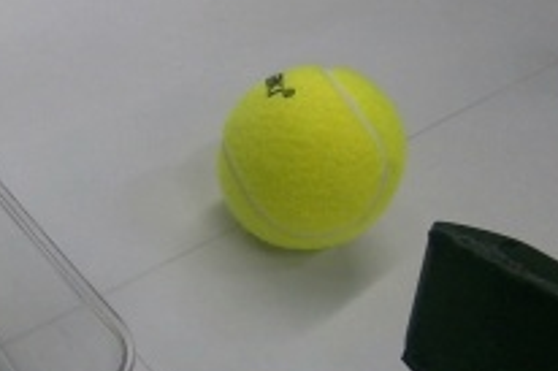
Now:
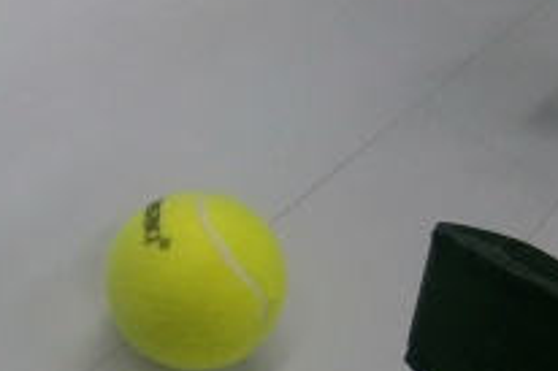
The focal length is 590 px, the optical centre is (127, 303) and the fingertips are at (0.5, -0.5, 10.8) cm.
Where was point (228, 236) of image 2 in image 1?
[354, 91]
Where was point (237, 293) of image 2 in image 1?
[360, 141]
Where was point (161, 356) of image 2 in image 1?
[273, 221]
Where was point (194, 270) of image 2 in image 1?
[318, 114]
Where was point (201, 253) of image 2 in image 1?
[327, 99]
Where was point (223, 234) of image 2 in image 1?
[349, 87]
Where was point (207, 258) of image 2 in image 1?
[332, 104]
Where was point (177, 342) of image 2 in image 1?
[295, 193]
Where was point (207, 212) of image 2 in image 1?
[331, 72]
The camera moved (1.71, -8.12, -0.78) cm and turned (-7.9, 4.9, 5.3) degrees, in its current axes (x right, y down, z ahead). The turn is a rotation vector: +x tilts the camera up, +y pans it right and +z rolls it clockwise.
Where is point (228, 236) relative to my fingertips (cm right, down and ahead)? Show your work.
Match in image 1: (354, 91)
Lens distortion: small
With the camera's turn undone = (354, 91) rotated by (7.9, -4.9, -5.3) degrees = (285, -18)
Disparity in y = -18 - 236 = -254 px
Pixels from centre = -18 - 303 = -321 px
Depth = (focal length · move down - pixels from centre · move ahead) / disparity = (590 · (-8.12) - (-321) · (-0.78)) / (-254) = (-4790.8 - 250.38) / (-254) = -5041.18 / (-254) = 19.8 cm
Right of the camera = (x - centre x) · depth / focal length = (228 - 127) · 19.8 / 590 = 3.4 cm
Down from the camera = (y - centre y) · depth / focal length = (236 - 303) · 19.8 / 590 = -2.2 cm
From the fingertips = (right, down, depth) - fingertips = (3.4, -2.2, 19.8) - (0.5, -0.5, 10.8) = (2.9, -1.7, 9.0) cm
Would closing now pinch that exact spot? no
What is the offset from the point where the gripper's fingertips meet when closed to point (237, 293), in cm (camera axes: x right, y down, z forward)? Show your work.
Match in image 1: (360, 141)
Lens distortion: small
With the camera's turn undone = (360, 141) rotated by (7.9, -4.9, -5.3) degrees = (294, 36)
Disparity in y = 36 - 293 = -257 px
Pixels from centre = 36 - 303 = -267 px
Depth = (focal length · move down - pixels from centre · move ahead) / disparity = (590 · (-8.12) - (-267) · (-0.78)) / (-257) = (-4790.8 - 208.26) / (-257) = -4999.06 / (-257) = 19.5 cm
Right of the camera = (x - centre x) · depth / focal length = (237 - 127) · 19.5 / 590 = 3.6 cm
Down from the camera = (y - centre y) · depth / focal length = (293 - 303) · 19.5 / 590 = -0.3 cm
From the fingertips = (right, down, depth) - fingertips = (3.6, -0.3, 19.5) - (0.5, -0.5, 10.8) = (3.1, 0.2, 8.7) cm
Would closing now pinch that exact spot? no
